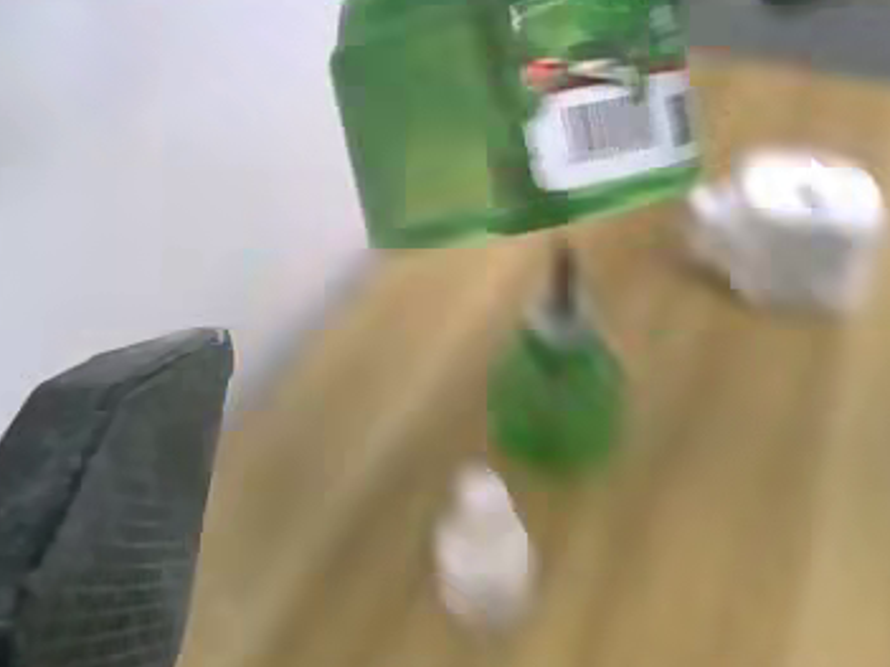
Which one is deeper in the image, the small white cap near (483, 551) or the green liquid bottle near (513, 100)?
The small white cap is the farther one.

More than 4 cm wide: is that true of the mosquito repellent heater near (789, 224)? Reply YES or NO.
YES

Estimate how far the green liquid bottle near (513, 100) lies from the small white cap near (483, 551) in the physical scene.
Around 20.7 cm.

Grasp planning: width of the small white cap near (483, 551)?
Best guess: 2.7 cm.

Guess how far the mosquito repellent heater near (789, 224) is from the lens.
Depth: 37.7 cm.

